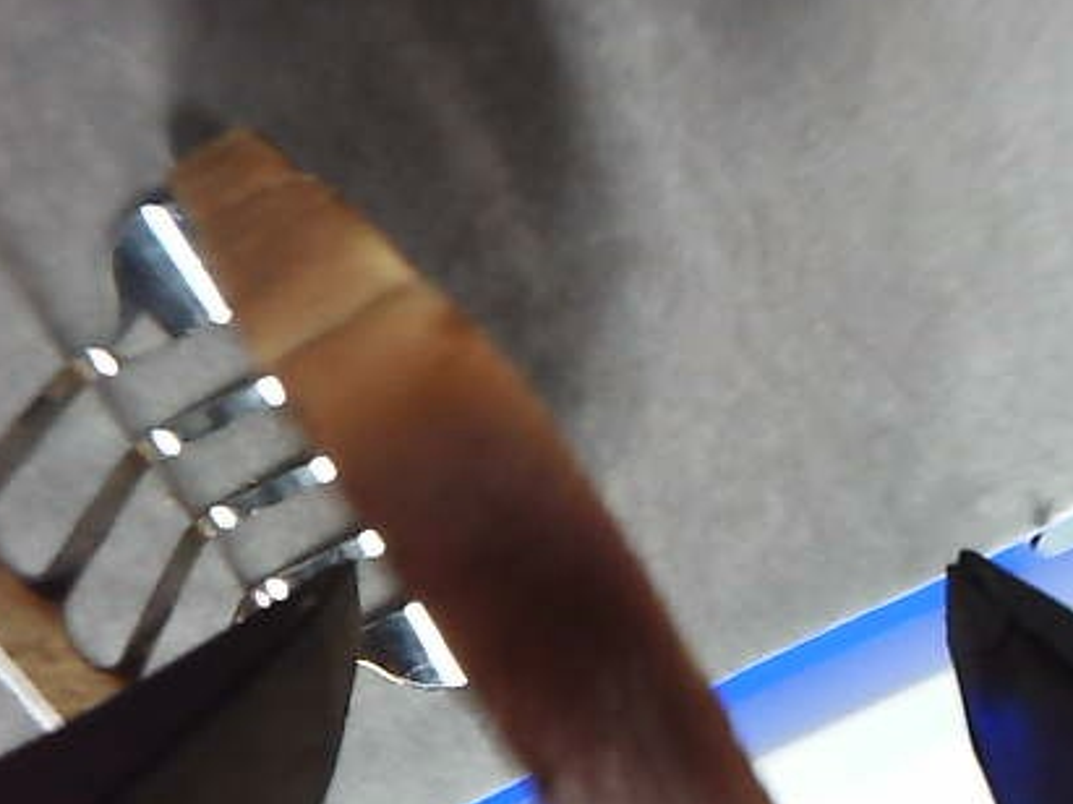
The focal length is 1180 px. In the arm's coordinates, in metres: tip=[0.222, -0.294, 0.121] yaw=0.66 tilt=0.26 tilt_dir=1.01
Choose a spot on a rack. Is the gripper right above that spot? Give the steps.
Rack: pixel (116, 515)
Where the gripper would land: (656, 595)
Error right in the image ≈ -0.077 m
Error up in the image ≈ -0.026 m, after correcting for the viewing angle (in raw pixels, the point is above the landing spot)
Image right, in the arm's axes = (cos(yaw), sin(yaw)) = (cos(0.66), sin(0.66)) = (0.790, 0.613)
Image up, in the arm's axes = (-sin(yaw), cos(yaw)) = (-0.613, 0.790)
Move = error right · image right + error up · image up = -0.077 · (0.790, 0.613) + (-0.026) · (-0.613, 0.790) = (-0.045, -0.068) m
Target = tip + move = (0.222, -0.294) + (-0.045, -0.068) = (0.177, -0.362) m
Length of the move = √((-0.045)² + (-0.068)²) = 0.082 m
Lined up (within 0.02 m)? 0.082 ≥ 0.02, so no
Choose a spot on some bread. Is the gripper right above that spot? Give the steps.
Bread: pixel (507, 515)
Where the gripper would land: (656, 595)
Error right in the image ≈ -0.018 m
Error up in the image ≈ 0.021 m
Image right, in the arm's axes = (cos(yaw), sin(yaw)) = (cos(0.66), sin(0.66)) = (0.790, 0.613)
Image up, in the arm's axes = (-sin(yaw), cos(yaw)) = (-0.613, 0.790)
Move = error right · image right + error up · image up = -0.018 · (0.790, 0.613) + 0.021 · (-0.613, 0.790) = (-0.027, 0.006) m
Target = tip + move = (0.222, -0.294) + (-0.027, 0.006) = (0.195, -0.288) m
Length of the move = √((-0.027)² + 0.006²) = 0.028 m
Lined up (within 0.02 m)? 0.028 ≥ 0.02, so no
